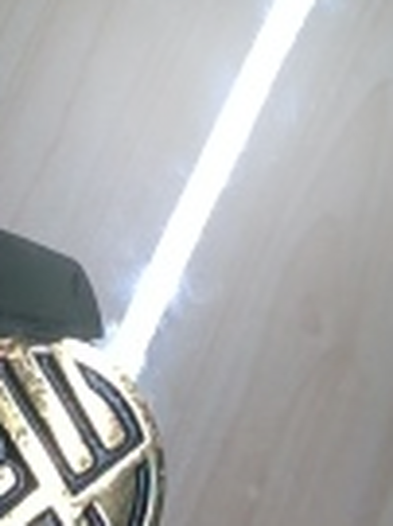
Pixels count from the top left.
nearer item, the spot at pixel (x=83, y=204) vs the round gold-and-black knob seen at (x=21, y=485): round gold-and-black knob seen at (x=21, y=485)
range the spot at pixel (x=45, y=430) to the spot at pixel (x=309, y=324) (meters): 0.12
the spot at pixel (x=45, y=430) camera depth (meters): 0.09
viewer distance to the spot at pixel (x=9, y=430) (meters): 0.09
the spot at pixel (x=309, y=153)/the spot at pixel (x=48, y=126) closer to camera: spot at pixel (x=48, y=126)
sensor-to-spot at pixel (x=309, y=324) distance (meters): 0.20
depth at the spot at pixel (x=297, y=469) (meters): 0.19
